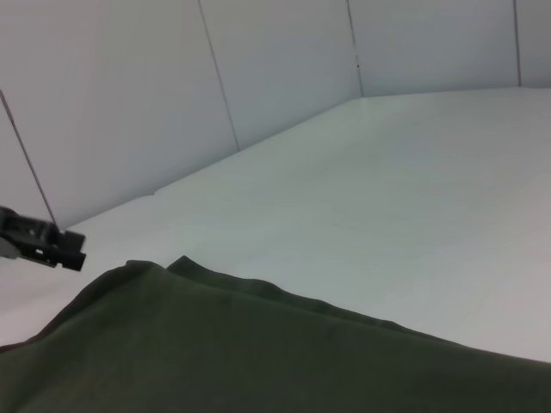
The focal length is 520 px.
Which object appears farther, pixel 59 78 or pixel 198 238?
pixel 59 78

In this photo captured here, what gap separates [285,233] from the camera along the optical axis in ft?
2.017

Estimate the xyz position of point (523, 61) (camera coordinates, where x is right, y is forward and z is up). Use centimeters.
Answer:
(43.9, 95.1, 26.6)

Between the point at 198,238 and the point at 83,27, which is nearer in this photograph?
the point at 198,238

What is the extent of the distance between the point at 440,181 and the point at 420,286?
9.64 inches

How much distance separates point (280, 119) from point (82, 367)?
789 millimetres

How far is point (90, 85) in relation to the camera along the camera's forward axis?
85.7 centimetres

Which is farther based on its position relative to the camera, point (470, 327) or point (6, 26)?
point (6, 26)

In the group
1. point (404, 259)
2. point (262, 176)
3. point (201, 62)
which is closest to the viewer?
point (404, 259)

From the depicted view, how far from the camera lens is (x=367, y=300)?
0.440 m

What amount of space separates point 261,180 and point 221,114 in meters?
0.256

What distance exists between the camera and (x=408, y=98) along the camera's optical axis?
3.703 feet

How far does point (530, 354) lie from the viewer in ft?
1.107

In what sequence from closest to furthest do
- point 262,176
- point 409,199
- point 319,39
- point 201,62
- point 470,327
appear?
point 470,327 → point 409,199 → point 262,176 → point 201,62 → point 319,39

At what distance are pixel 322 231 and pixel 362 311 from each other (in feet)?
0.594

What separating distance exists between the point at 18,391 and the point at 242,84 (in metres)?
0.761

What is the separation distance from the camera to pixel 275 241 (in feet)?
1.969

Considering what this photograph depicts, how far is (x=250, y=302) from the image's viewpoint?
0.479m

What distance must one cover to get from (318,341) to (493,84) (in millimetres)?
799

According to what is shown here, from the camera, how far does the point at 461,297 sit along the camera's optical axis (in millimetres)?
414

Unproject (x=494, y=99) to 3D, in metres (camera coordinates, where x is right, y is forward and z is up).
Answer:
(0.386, 0.950, 0.197)

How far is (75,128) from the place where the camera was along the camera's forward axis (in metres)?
0.850

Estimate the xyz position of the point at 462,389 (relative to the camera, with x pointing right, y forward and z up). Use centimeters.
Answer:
(11.1, 32.0, -11.0)
